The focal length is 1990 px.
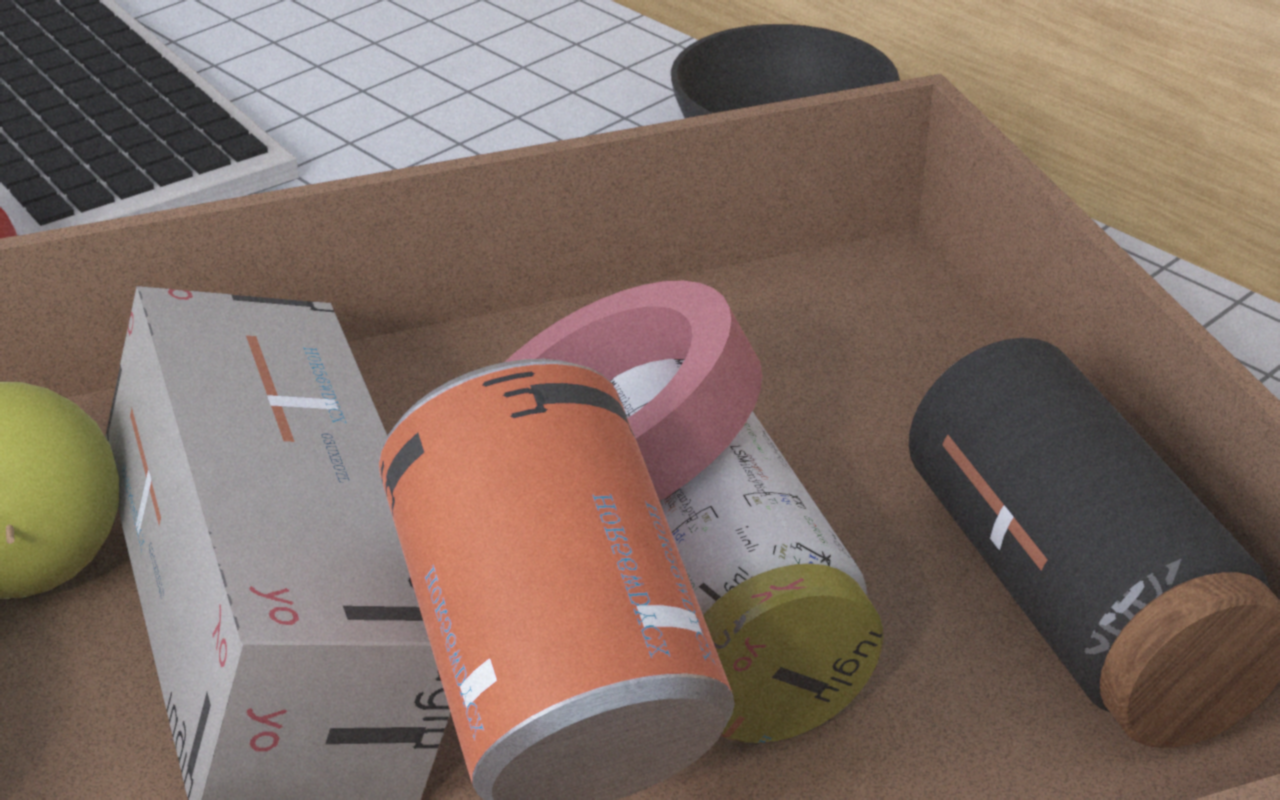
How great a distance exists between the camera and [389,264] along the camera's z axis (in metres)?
0.804

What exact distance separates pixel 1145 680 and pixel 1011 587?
0.223ft

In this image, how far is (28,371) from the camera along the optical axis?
77.5 cm

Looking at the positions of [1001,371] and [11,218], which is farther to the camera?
[11,218]

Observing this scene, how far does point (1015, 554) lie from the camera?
2.142 ft

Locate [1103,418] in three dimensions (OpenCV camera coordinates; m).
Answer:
(0.156, 0.006, 0.670)

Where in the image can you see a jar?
[1099,543]

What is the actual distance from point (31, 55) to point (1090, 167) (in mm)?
562

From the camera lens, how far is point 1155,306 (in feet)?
2.348

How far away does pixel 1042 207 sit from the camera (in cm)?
77.9

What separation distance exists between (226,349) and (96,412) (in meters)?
0.128

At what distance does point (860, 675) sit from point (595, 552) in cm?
13.9

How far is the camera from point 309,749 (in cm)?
58.4

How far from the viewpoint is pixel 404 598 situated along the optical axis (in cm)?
59.1

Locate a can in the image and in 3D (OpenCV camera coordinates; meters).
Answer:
(551, 586), at (-0.023, 0.049, 0.521)

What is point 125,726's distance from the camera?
0.645 metres

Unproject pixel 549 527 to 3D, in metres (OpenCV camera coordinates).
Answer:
(-0.024, 0.034, 0.530)

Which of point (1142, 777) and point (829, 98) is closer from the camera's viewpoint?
point (1142, 777)

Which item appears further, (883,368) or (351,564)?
(883,368)
